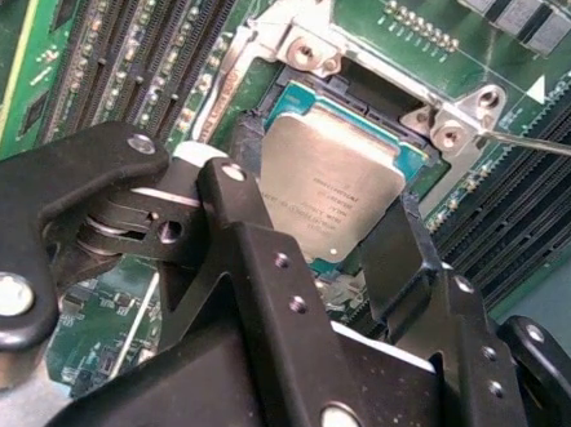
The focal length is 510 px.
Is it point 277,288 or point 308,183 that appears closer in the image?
point 277,288

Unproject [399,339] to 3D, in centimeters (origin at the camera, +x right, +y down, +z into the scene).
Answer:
(2.6, 2.9, 11.7)

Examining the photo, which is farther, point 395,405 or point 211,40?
point 211,40

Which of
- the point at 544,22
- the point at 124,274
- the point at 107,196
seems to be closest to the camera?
the point at 107,196

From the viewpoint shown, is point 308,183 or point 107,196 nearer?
point 107,196

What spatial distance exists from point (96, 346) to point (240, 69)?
133 mm

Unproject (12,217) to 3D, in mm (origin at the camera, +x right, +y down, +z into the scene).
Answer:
(-38, 1, 71)

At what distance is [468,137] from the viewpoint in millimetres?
144

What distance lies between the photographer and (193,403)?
6.2cm

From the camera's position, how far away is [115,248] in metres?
0.104

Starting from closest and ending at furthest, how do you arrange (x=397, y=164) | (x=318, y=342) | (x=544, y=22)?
1. (x=318, y=342)
2. (x=544, y=22)
3. (x=397, y=164)

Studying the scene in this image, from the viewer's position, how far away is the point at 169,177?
0.109 m

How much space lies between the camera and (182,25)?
12.8 centimetres

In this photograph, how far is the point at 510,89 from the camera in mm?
139

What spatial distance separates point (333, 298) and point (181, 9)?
0.106 metres

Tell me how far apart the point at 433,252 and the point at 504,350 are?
0.118 feet

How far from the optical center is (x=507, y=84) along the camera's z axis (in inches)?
5.44

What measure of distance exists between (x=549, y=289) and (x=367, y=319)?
0.064 metres

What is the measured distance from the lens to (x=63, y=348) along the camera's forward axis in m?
0.208

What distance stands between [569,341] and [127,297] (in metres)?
0.152

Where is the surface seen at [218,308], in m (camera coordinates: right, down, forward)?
(-0.012, 0.017, 0.089)

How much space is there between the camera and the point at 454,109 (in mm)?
139

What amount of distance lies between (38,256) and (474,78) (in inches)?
4.60
